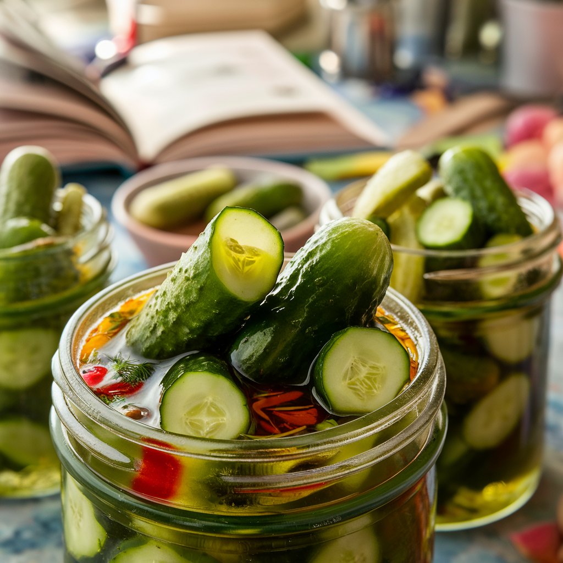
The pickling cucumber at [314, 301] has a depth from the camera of 357mm.
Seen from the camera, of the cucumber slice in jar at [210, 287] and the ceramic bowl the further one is the ceramic bowl.
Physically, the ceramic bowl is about 107mm in length.
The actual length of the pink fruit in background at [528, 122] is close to 34mm.
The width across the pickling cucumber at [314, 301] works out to 24mm.
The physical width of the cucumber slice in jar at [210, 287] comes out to 24mm.
